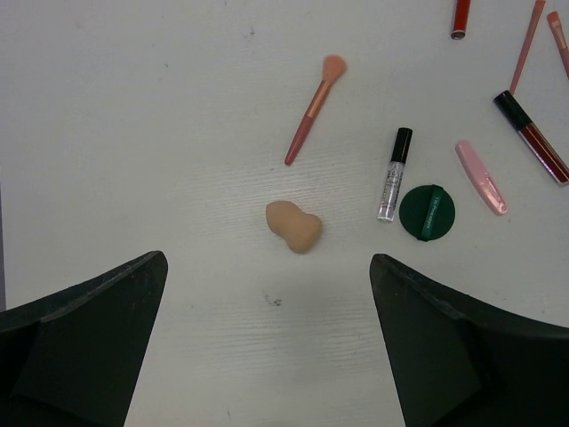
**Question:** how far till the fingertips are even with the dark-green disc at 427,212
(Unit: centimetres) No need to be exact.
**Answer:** Around 13 centimetres.

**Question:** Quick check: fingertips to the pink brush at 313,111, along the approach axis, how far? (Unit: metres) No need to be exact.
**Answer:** Around 0.21 metres.

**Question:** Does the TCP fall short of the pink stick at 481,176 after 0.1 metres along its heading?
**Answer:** Yes.

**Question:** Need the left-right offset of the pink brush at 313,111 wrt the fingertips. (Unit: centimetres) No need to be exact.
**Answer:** Right by 4 centimetres.

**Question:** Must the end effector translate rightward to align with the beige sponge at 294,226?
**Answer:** Yes.

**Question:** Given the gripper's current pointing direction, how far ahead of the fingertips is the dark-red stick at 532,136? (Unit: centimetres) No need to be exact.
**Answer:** Around 18 centimetres.

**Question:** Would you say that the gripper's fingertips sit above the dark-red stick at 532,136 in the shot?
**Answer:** No.

